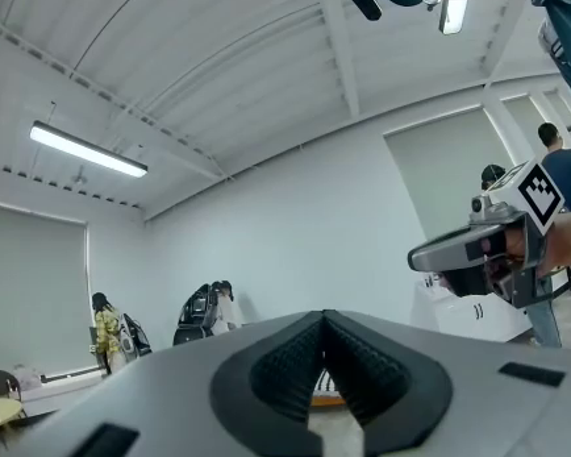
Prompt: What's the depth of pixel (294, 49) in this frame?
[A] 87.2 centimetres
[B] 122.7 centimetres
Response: B

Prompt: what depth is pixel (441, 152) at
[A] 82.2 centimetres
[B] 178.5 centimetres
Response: B

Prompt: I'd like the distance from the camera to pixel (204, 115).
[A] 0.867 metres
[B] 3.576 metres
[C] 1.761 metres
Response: C

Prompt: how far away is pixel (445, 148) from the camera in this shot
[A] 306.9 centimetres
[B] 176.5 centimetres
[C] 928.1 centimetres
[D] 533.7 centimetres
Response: B

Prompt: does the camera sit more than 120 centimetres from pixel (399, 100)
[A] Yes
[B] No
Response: A

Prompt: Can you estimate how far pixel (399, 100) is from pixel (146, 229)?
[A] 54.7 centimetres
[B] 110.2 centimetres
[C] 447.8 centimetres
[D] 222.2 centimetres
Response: C

